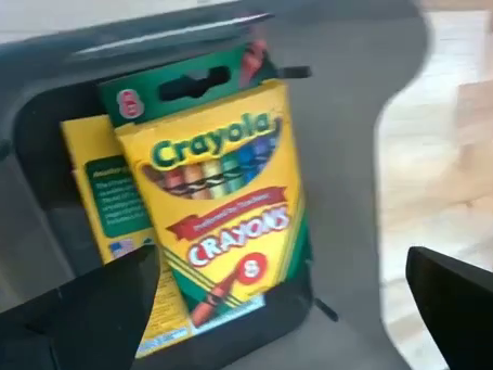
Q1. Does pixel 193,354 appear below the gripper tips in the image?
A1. Yes.

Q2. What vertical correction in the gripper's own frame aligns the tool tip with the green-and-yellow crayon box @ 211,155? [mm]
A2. For the arm to point straight at the green-and-yellow crayon box @ 211,155, its up/down shift in the tool frame is 21 millimetres up.

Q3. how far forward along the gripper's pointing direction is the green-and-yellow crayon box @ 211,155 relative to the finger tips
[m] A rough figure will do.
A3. The remaining forward travel before the fingers are even with the green-and-yellow crayon box @ 211,155 is 0.05 metres.

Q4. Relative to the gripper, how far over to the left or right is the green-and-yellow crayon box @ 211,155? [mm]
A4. I need to move sideways to line up with the green-and-yellow crayon box @ 211,155, and the move is 28 millimetres left.

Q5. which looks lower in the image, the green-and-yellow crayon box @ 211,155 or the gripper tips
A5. The gripper tips are lower in the image.

